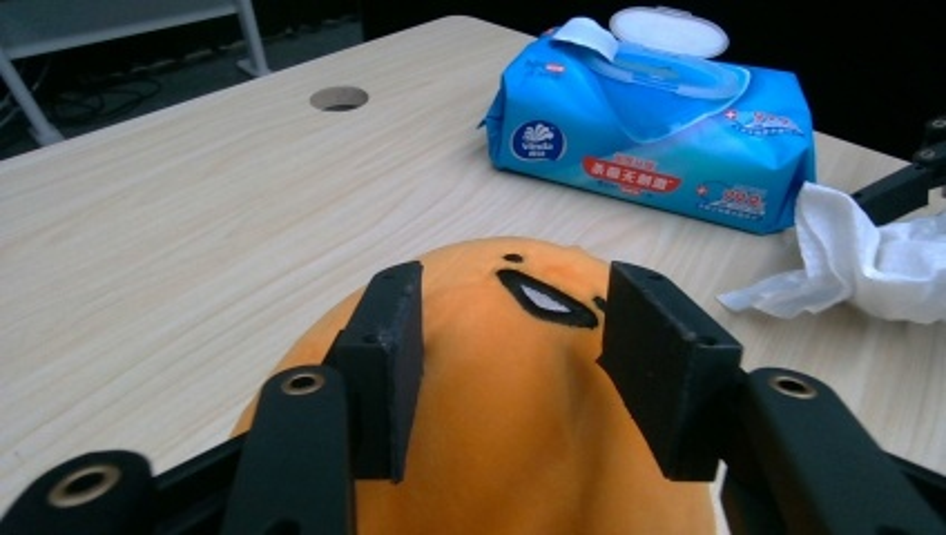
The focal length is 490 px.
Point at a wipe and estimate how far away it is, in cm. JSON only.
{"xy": [866, 257], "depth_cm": 22.2}
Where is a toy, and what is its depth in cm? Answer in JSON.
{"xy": [507, 377], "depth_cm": 11.6}
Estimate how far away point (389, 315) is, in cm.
8.0
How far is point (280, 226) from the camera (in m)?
0.29
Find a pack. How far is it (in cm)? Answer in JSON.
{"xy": [657, 128], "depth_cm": 28.7}
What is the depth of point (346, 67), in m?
0.46
